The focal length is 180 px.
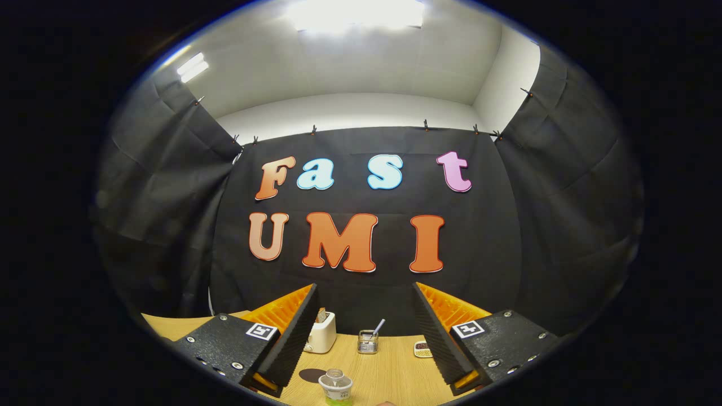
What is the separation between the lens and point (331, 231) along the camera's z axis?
826 millimetres

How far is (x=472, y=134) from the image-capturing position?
944 mm

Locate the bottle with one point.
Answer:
[335, 387]

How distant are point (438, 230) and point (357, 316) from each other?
575mm

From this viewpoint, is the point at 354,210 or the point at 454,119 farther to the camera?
the point at 454,119

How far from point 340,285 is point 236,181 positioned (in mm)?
1005

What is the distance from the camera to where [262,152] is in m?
1.082

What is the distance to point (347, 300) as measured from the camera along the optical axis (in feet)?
2.371

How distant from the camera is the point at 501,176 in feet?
2.697

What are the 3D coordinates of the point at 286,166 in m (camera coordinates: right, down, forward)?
(-0.469, -0.300, 1.007)

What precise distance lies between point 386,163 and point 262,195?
72.9 cm

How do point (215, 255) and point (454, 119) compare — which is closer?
point (215, 255)

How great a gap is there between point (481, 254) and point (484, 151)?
2.245 feet

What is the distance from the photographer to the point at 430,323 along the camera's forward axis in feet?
0.295

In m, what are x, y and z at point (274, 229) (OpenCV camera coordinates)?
(-0.468, 0.115, 0.873)

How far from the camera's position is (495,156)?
870mm

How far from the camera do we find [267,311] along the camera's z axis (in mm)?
90

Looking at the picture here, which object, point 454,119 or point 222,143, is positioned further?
point 454,119
